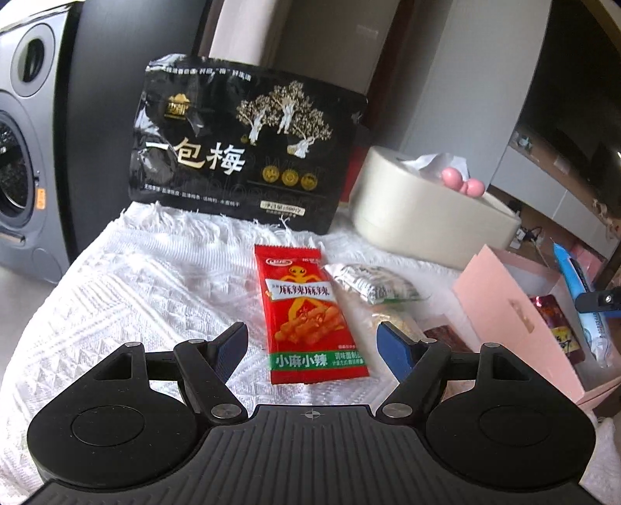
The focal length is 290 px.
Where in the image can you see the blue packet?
(572, 270)

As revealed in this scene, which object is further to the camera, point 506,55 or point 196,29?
point 506,55

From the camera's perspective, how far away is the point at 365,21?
611 mm

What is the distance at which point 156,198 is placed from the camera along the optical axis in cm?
27.2

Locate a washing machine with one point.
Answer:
[19,155]

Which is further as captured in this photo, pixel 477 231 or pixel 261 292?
pixel 477 231

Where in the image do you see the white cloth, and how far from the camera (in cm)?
[136,295], 17.6 cm

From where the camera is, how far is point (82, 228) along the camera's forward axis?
594 mm

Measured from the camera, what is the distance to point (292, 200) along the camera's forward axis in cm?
29.3

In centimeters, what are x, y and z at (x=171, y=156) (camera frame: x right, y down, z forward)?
(-14.1, -10.2, 25.8)

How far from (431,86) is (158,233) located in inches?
38.88

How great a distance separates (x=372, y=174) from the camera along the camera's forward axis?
1.030 feet

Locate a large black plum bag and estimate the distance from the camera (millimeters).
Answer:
(241, 155), 271 millimeters

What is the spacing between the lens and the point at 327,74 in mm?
691

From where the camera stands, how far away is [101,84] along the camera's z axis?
0.403 meters

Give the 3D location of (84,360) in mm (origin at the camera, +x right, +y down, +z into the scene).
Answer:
(-133, 61, 124)

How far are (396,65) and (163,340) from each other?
126.6 centimetres

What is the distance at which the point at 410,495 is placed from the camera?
3.6 centimetres

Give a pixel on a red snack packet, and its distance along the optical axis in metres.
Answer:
(307, 315), 0.198 metres

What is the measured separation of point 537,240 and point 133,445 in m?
2.226

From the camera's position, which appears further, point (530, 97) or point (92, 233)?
point (530, 97)

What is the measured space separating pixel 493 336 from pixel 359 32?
2.676 ft

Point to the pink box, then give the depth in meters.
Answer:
[501, 311], 0.225 meters
